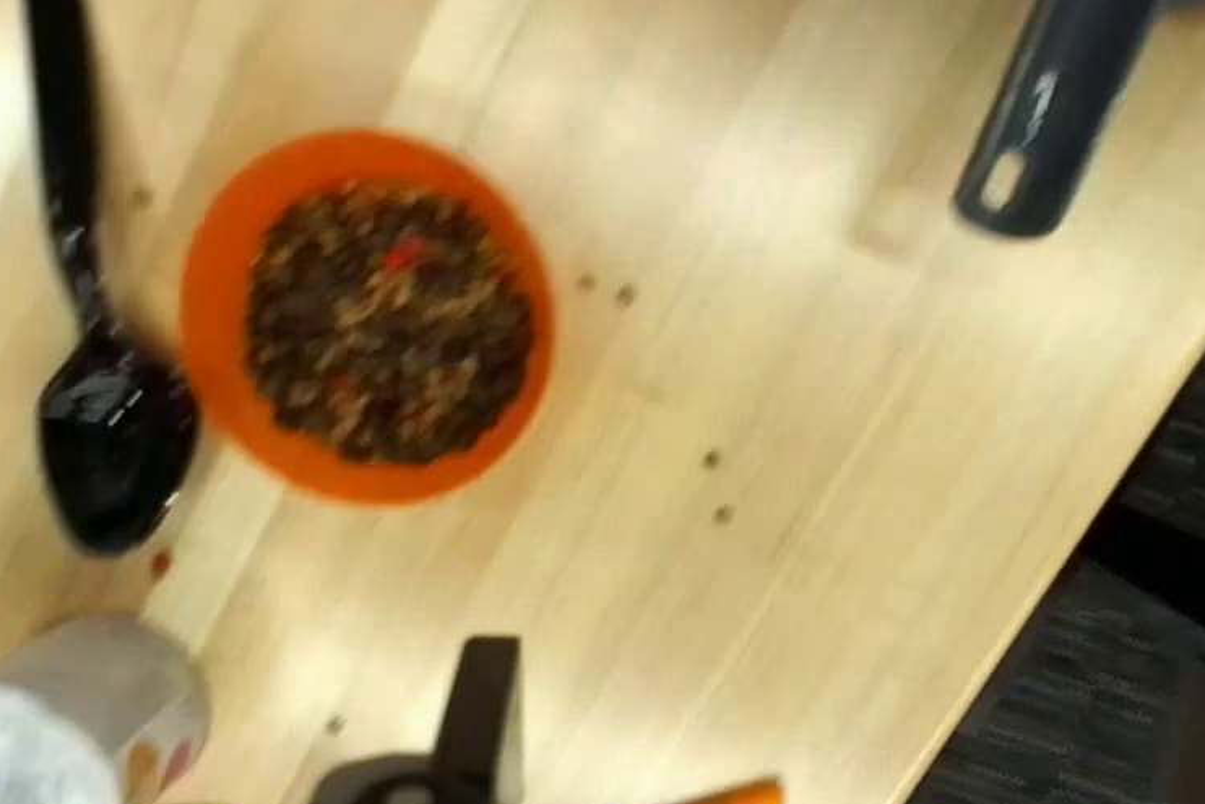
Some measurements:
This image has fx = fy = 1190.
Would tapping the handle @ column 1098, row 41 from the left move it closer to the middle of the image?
no

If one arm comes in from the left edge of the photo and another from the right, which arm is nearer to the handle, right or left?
right

